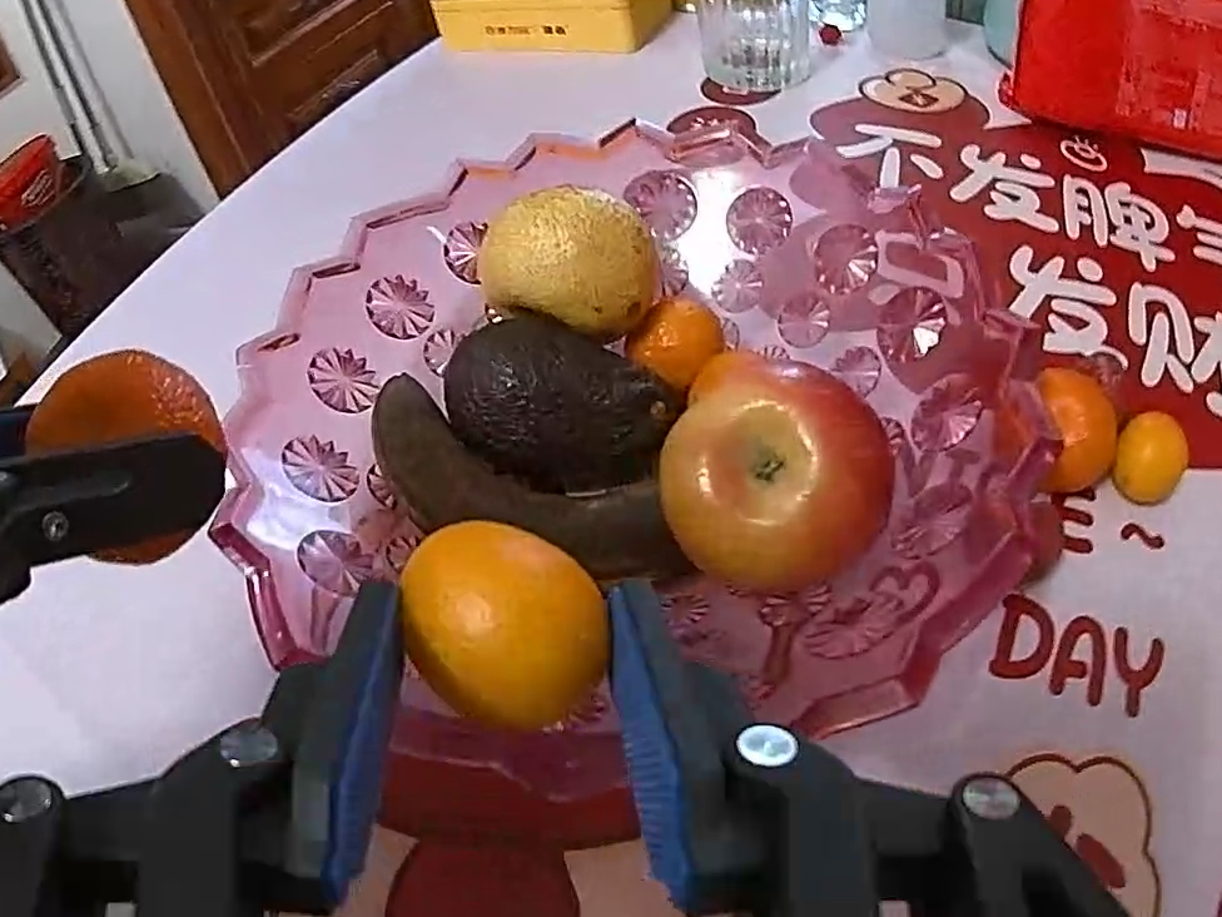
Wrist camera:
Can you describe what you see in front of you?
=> A gripper holds an orange-coloured fruit over a pink clear plate of assorted fruit on a table with a red and white printed cover.
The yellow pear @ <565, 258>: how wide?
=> Approximately 68 mm.
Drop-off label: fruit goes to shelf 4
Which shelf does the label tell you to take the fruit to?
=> The label says the fruit goes to shelf 4.
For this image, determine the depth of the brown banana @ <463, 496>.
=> Approximately 250 mm.
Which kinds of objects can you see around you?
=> Fruit, a pink plate, a drinking glass, a yellow box, gripper jaws
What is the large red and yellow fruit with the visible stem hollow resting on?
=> The apple is on the pink scalloped plate.
